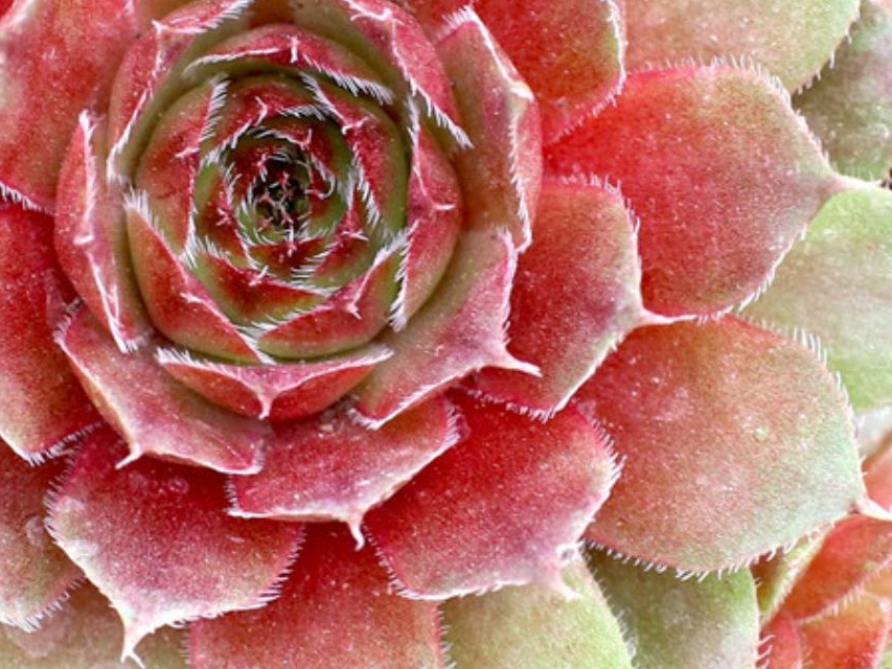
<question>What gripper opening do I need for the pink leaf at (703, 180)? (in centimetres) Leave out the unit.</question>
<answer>1.5</answer>
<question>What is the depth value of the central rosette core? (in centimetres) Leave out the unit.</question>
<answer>14.8</answer>
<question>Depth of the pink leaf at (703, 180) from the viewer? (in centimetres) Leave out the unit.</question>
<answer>14.3</answer>
